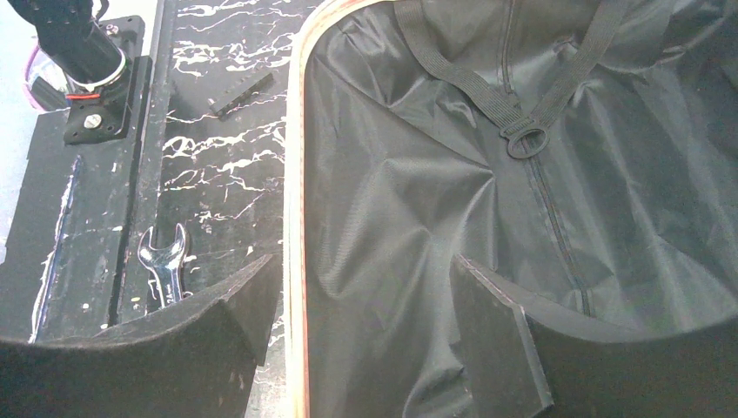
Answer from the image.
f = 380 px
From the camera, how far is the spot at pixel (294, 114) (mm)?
269 millimeters
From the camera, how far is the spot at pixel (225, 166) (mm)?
389 millimeters
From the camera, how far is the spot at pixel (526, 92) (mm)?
373 millimeters
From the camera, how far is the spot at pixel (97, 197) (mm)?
393 millimeters
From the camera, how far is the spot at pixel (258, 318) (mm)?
118 millimeters
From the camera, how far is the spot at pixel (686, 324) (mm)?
272 millimeters
